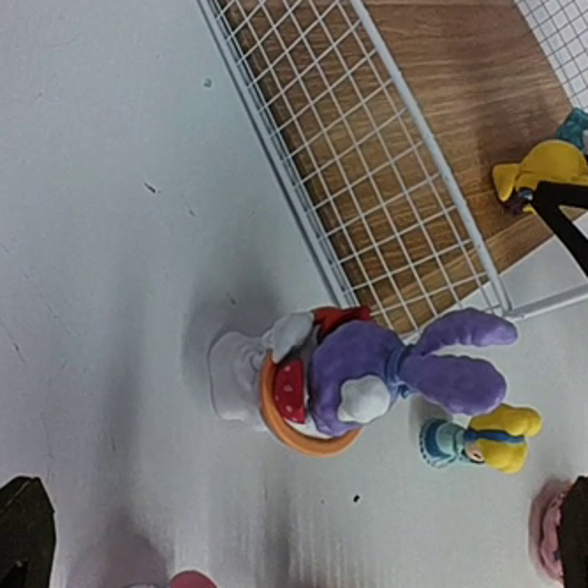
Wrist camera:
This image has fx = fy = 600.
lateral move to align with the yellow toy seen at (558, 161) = right by 5.3 in
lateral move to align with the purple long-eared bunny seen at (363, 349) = right by 0.6 in
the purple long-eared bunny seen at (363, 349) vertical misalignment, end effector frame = down by 1.0 in
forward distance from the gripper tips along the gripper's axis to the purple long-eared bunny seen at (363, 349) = 3.1 in
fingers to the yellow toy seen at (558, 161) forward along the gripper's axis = 8.8 in
